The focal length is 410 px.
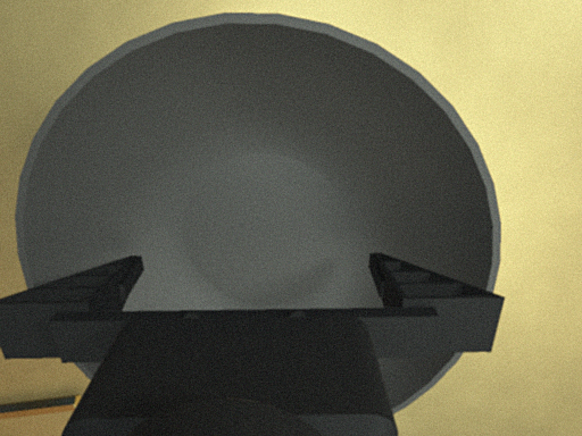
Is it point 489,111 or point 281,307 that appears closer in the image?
point 489,111

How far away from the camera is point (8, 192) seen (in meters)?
0.194

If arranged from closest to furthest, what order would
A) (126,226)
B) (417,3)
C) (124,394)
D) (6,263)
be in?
(124,394)
(417,3)
(126,226)
(6,263)

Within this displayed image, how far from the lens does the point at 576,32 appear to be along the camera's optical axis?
0.163 m

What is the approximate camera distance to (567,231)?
195 millimetres

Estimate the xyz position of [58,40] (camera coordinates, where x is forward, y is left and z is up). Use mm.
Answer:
(168, 96, 74)

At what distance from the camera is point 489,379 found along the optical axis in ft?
0.758

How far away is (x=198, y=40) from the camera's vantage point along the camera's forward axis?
0.132m

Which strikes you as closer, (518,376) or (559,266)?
(559,266)

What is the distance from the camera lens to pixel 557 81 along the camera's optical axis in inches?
6.69

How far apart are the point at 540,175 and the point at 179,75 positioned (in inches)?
6.39

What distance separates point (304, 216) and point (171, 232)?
64 mm

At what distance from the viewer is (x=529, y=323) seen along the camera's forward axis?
0.708ft

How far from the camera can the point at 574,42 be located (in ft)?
0.539

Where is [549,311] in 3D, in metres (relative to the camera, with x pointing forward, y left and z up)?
(0.213, -0.135, -0.049)

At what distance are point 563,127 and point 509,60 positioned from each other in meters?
0.039

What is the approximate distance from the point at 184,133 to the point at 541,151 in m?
0.157
